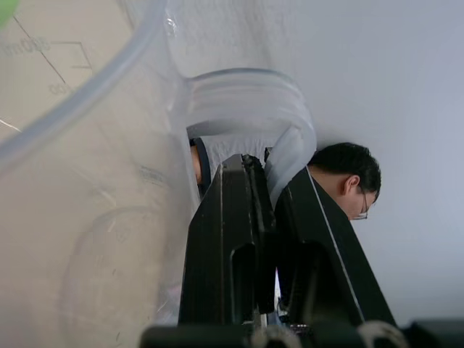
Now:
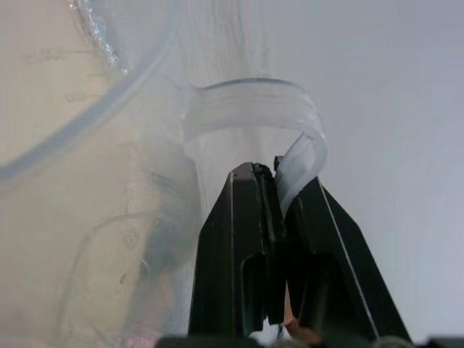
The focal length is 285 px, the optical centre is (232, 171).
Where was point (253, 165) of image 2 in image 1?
on the gripper
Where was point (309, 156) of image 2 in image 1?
moved
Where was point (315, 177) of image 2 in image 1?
on the gripper
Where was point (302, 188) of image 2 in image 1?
on the gripper
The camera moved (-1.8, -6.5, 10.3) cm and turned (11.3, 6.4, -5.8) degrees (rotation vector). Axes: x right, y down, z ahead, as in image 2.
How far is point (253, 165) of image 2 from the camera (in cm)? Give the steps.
Match in image 1: it moves with the camera, so can't triangulate
Depth ≈ 6.9 cm
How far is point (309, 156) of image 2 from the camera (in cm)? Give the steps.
Match in image 1: it moved, so can't triangulate
Depth ≈ 6.6 cm
